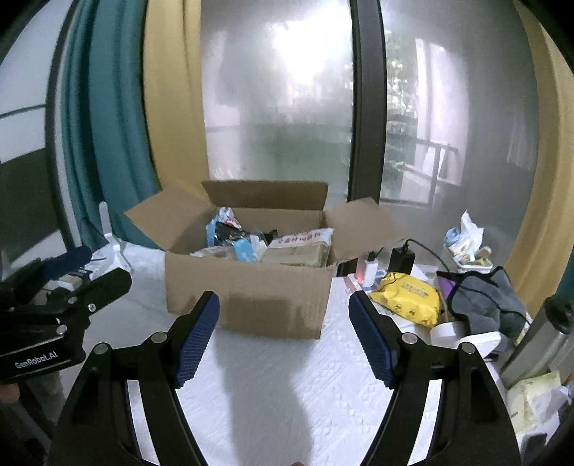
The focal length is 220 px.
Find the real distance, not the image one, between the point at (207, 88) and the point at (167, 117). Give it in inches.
~5.7 inches
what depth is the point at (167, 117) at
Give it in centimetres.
~38.2 centimetres
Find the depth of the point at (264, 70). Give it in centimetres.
~42.2 centimetres
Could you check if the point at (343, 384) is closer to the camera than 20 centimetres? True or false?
false
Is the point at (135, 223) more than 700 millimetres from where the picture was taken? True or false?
false
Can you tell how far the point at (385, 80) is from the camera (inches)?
~14.1 inches
